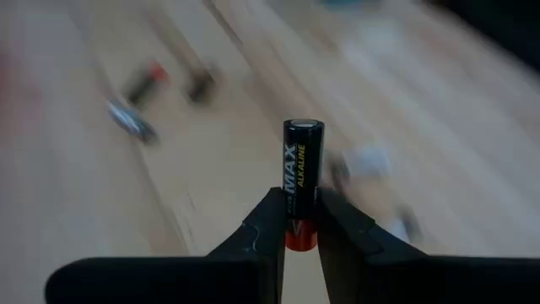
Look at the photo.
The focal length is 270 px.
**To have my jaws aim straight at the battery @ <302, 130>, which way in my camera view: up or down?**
Up.

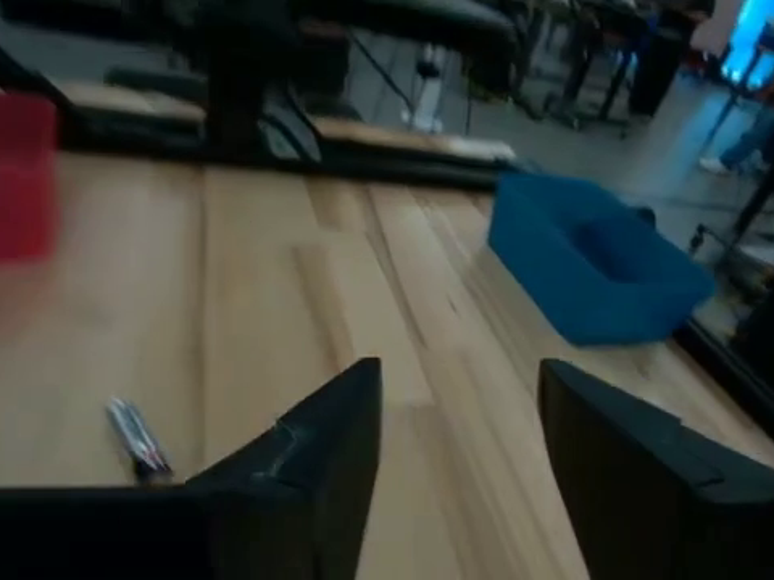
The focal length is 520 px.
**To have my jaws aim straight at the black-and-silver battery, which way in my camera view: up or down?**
Down.

